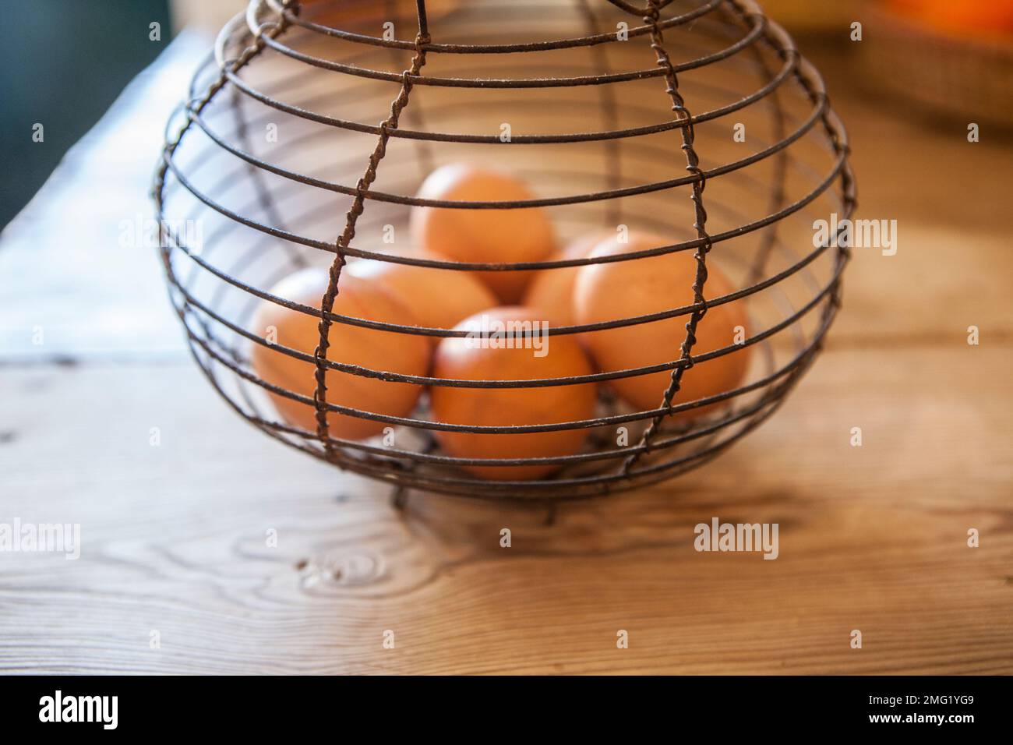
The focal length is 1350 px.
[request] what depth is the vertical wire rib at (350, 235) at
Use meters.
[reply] 0.352 meters
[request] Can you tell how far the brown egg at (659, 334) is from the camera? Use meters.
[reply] 0.403 meters
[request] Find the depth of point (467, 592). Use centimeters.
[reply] 41.0 centimeters
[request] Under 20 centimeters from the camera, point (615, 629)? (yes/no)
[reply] no
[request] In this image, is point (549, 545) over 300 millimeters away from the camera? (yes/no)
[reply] yes
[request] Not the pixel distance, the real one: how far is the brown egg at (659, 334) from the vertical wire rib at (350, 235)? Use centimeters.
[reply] 10.4 centimeters
